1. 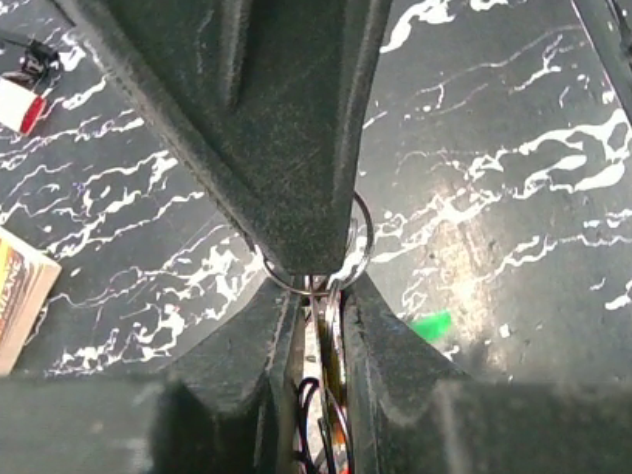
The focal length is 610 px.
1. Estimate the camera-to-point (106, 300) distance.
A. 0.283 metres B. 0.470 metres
B
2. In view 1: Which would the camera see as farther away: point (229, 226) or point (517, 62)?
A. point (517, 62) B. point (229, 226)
B
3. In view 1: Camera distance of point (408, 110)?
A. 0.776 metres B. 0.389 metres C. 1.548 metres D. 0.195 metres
B
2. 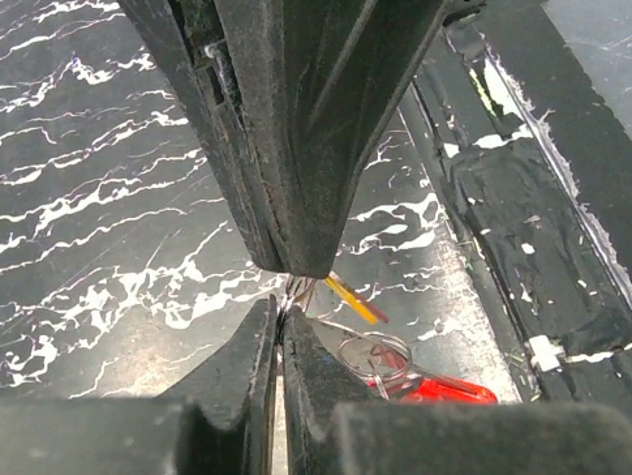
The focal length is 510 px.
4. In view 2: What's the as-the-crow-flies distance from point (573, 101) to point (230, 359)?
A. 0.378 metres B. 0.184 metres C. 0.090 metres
A
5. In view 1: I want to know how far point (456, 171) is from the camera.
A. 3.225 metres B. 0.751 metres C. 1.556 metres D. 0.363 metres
D
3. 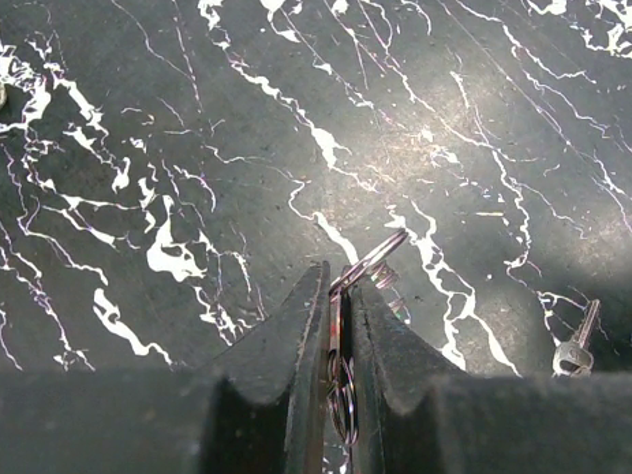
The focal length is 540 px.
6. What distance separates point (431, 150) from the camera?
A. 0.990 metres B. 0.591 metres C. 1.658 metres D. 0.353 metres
D
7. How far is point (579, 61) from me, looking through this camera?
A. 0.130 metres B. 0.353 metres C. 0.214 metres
B
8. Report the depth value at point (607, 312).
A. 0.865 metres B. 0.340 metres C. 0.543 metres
B
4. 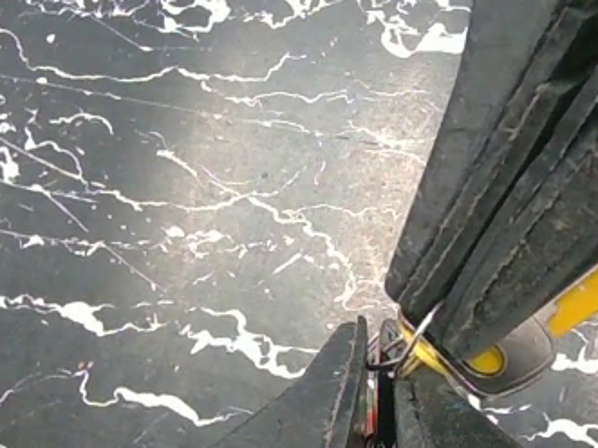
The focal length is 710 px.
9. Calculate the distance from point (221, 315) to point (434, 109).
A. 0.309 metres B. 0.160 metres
B
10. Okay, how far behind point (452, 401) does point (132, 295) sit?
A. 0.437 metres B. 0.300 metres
B
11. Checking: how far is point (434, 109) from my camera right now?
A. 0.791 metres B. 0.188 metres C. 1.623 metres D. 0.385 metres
D
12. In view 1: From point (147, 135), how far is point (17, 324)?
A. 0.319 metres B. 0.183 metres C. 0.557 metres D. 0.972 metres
B
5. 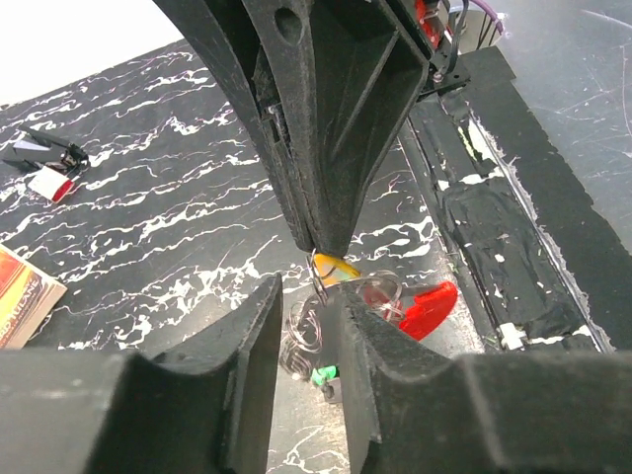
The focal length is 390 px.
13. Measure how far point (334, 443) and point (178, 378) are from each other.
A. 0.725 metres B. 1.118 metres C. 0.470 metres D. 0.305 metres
D
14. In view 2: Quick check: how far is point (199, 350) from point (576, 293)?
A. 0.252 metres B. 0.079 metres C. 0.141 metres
A
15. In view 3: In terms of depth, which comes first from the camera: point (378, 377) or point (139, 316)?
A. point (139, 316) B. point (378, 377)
B
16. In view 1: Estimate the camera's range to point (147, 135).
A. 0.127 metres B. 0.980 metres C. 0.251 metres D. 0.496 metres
D
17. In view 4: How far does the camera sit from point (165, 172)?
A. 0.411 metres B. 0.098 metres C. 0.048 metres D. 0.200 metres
A
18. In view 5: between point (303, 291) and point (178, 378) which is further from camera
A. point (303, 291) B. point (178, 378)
A
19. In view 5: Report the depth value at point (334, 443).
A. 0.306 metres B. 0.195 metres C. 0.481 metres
A
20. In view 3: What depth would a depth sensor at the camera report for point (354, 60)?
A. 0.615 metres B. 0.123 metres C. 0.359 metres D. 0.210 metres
C
